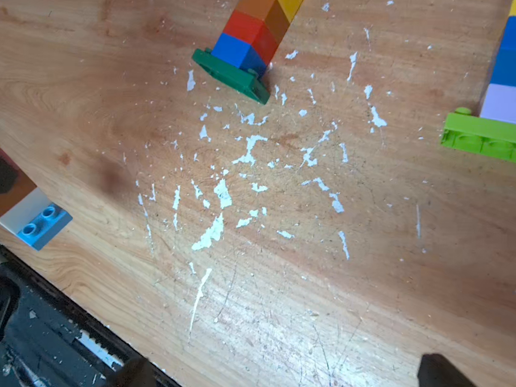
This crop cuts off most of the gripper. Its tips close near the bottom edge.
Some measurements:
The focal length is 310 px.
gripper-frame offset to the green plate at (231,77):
0.04 m left, 0.06 m up and 0.19 m forward
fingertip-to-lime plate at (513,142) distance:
0.16 m
